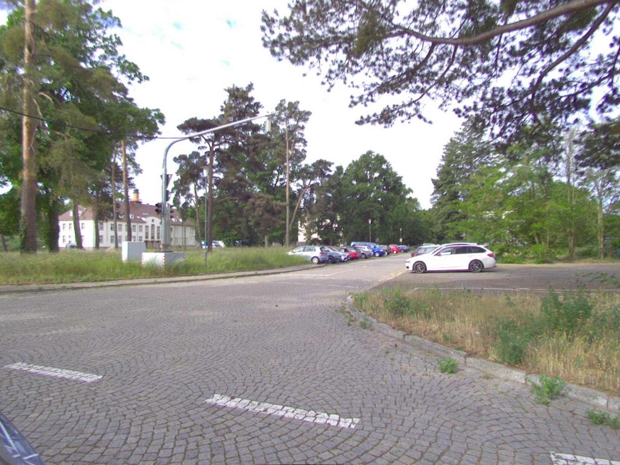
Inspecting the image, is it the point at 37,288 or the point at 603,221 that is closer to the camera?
the point at 37,288

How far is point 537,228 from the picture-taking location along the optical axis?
24732 millimetres

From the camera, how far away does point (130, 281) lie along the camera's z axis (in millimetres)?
16665

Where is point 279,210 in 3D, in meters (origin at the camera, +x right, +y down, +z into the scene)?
(-2.56, -1.79, 32.05)

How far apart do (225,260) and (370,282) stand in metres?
9.15

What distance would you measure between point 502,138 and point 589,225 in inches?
600

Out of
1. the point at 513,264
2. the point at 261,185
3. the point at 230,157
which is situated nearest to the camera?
the point at 513,264

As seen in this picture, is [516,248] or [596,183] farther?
[596,183]

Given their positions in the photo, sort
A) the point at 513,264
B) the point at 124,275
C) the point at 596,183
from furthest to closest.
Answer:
the point at 596,183, the point at 513,264, the point at 124,275

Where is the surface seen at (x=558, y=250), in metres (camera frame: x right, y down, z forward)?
(16.26, 1.17, 25.50)

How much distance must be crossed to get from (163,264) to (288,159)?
40.7 meters

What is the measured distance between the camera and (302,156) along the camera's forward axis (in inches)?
2365

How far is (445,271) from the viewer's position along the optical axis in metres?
20.4

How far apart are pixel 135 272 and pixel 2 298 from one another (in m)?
5.49

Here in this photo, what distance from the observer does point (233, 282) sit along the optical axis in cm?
1726

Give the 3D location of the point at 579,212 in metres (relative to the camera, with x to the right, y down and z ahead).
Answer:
(17.38, -1.26, 25.19)

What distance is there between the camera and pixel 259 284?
51.2ft

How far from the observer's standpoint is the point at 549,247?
27.5 meters

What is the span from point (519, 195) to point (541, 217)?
6.46 ft

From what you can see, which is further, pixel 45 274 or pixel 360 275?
pixel 360 275

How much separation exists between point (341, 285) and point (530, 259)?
20751mm

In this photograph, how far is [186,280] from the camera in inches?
689

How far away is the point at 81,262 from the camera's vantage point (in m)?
16.4
